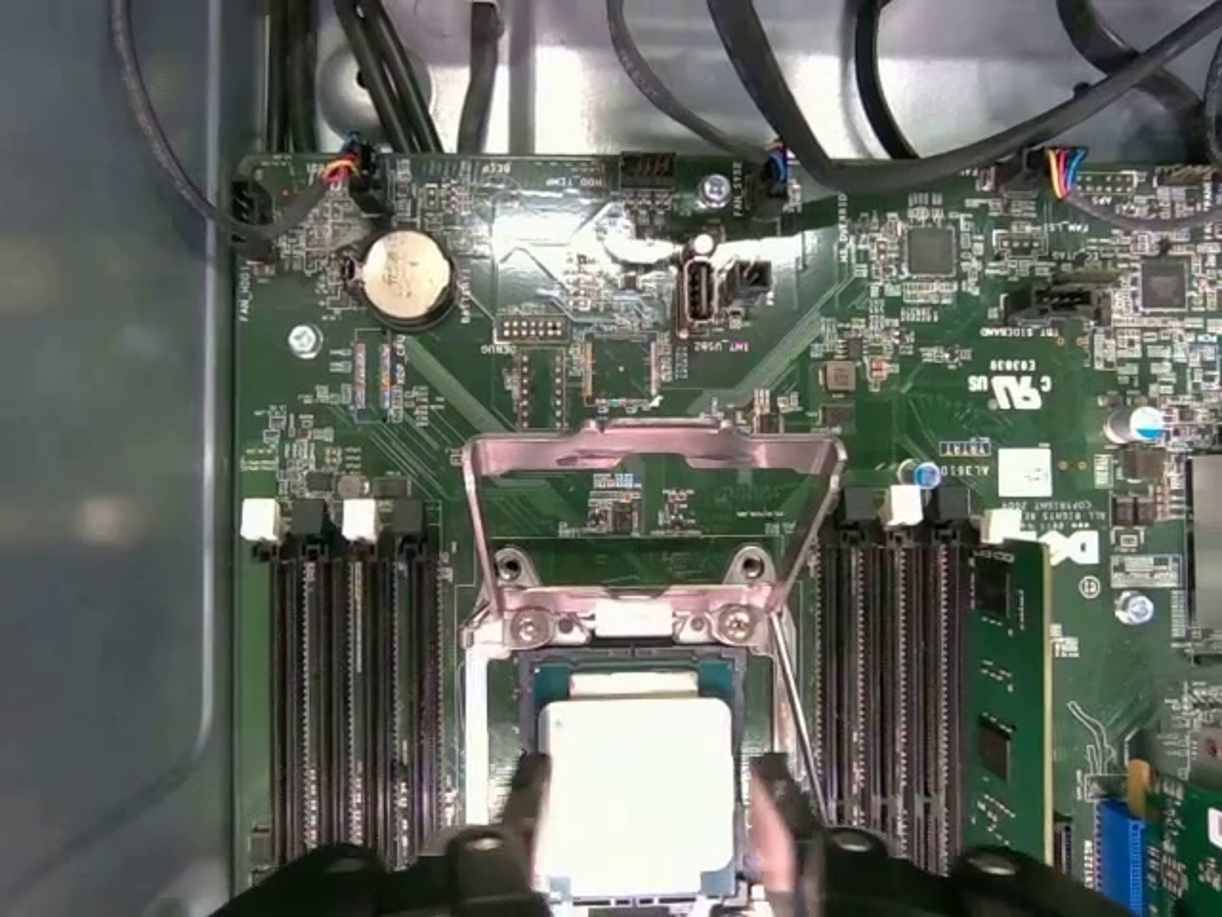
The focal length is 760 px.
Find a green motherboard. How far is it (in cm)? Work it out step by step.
Location: (961, 342)
Edges: (241, 514), (1190, 520)
Span in pixels = √((1190 - 241)² + (520 - 514)²) = 949 px
True span ≈ 21.9 cm
Depth = focal length × true span / span in pixels = 760 × 21.9 / 949 = 17.5 cm
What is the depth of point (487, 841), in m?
0.106
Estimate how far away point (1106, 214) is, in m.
0.167
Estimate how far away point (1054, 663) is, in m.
0.180
